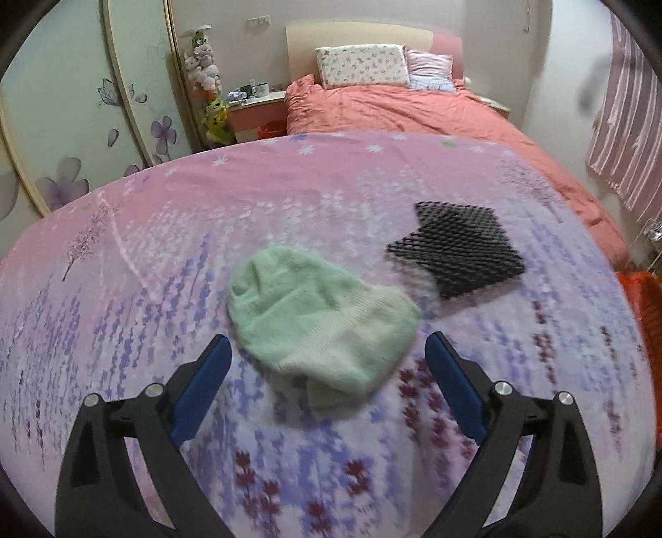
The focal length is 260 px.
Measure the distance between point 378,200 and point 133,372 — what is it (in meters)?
0.22

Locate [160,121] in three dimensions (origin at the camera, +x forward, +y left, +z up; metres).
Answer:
(1.166, 1.097, 0.967)

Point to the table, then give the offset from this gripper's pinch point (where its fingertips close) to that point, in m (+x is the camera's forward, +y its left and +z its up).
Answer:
(165, 248), offset (0.050, 0.136, 0.053)

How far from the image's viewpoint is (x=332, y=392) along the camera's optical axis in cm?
10.6

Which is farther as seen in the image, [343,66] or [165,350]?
[343,66]

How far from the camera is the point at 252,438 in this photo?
98 millimetres

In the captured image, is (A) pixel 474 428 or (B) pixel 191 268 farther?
(B) pixel 191 268

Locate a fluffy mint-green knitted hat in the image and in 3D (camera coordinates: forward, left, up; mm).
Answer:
[318, 318], at (128, 5, -25)

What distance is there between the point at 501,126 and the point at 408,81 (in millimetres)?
764

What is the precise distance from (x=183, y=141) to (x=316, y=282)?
2055mm

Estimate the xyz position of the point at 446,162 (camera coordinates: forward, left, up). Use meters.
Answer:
(0.249, -0.133, 0.123)

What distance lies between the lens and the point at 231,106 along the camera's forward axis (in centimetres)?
142.1

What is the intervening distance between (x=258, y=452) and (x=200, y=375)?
49 mm

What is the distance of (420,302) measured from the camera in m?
0.14

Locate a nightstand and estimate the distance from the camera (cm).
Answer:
[256, 107], 143.3 cm

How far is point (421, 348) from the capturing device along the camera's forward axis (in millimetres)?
124

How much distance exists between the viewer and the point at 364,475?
0.282 ft

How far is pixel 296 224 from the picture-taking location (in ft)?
0.62

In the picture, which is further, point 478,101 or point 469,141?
point 478,101

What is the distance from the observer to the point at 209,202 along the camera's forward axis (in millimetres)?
215
